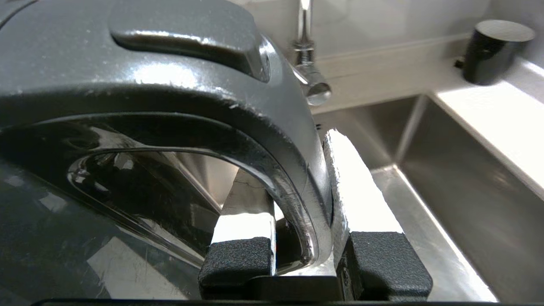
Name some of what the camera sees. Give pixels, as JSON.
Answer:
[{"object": "electric kettle", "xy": [139, 98]}]

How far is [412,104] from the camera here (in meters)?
0.559

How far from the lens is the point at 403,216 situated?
607mm

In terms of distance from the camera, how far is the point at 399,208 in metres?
0.620

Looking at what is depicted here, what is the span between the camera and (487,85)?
0.528 m

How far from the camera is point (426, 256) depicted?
554 mm

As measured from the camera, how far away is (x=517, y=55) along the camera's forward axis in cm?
48.5

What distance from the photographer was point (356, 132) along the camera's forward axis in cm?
58.0

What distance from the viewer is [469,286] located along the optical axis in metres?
0.528
